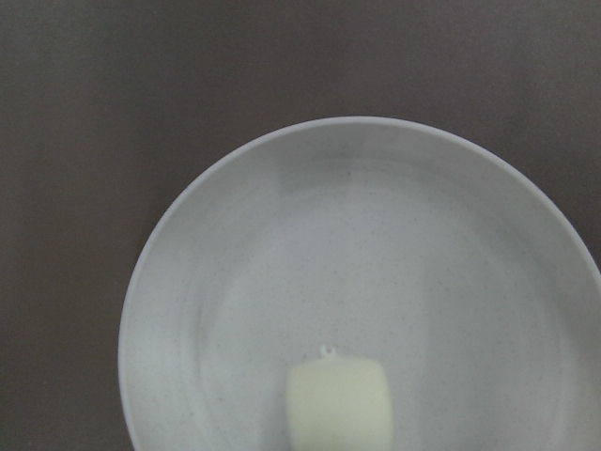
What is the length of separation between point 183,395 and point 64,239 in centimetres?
10.6

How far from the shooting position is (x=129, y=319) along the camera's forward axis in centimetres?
19.6

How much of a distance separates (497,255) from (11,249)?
0.25 m

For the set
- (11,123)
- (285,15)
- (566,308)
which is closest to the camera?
(566,308)

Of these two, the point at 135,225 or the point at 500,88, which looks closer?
the point at 500,88

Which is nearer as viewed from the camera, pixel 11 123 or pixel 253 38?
pixel 253 38

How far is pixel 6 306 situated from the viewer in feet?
0.78

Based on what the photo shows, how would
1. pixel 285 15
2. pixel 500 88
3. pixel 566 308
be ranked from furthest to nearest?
pixel 285 15 > pixel 500 88 > pixel 566 308

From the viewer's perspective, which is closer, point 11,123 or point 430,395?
point 430,395

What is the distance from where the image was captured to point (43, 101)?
23.9 centimetres

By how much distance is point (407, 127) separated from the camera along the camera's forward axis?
172 millimetres

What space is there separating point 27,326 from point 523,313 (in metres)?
0.25

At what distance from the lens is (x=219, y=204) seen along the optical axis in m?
0.20

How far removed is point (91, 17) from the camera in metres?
0.23

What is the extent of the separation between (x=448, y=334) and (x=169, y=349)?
0.13m

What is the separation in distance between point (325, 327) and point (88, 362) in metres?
0.13

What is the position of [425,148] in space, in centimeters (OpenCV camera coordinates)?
(5.0, -3.0, 17.6)

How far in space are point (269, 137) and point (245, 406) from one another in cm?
12.5

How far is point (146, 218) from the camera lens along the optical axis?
0.733 feet

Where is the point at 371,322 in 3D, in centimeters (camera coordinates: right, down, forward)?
(3.1, 4.4, 19.6)

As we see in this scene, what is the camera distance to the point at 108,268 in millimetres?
227

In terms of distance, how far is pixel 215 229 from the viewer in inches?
8.05

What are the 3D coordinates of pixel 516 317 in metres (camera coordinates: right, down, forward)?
(0.091, 0.039, 0.183)
